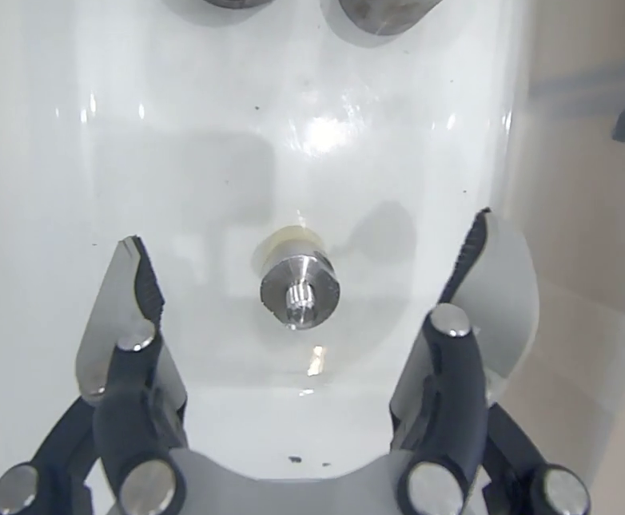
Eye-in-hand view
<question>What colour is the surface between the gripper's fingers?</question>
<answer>White.</answer>
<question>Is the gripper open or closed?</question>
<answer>It is open.</answer>
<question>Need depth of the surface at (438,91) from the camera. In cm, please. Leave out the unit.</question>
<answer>15.0</answer>
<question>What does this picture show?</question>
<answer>Two gripper fingers are on either side of a small, round metal part on a shiny white surface, with parts of two more metallic objects at the top edge.</answer>
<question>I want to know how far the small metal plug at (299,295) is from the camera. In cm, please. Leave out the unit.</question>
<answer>11.7</answer>
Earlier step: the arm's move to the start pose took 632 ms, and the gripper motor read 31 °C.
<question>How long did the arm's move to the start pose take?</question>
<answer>The move to the start pose took 632 ms.</answer>
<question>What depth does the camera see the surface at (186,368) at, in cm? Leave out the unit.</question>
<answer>17.8</answer>
